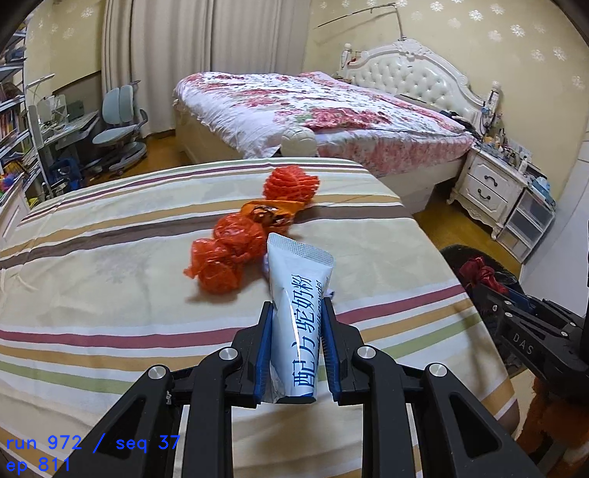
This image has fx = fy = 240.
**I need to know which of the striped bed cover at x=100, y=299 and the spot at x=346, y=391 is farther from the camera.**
The striped bed cover at x=100, y=299

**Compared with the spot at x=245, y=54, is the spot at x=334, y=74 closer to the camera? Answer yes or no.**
No

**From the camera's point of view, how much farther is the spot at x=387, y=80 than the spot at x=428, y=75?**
Approximately 1.2 feet

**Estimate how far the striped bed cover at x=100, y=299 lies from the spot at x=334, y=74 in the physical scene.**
Approximately 10.9 feet

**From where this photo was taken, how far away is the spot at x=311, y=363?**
Approximately 0.3 feet

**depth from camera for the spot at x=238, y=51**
Approximately 6.7 feet

